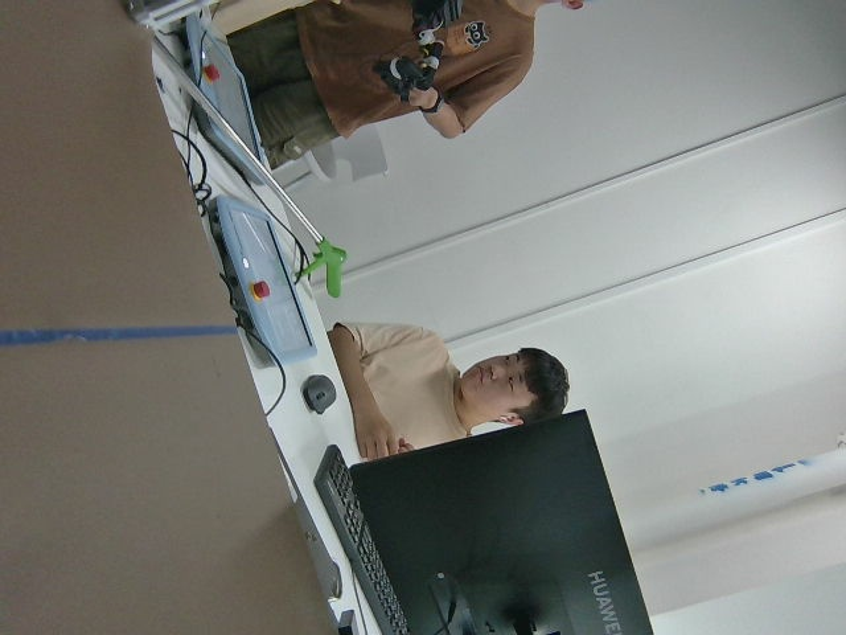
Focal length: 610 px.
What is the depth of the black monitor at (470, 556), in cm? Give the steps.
True size ≈ 31.4 cm
Endpoints: (389, 576), (619, 521)
Apparent size = √((619 - 389)² + (576 - 521)²) = 236 px
Depth = focal length × true size / apparent size = 610 × 31.4 / 236 = 81.2 cm
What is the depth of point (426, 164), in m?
2.621
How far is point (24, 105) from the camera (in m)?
0.470
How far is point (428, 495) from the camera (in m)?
0.793
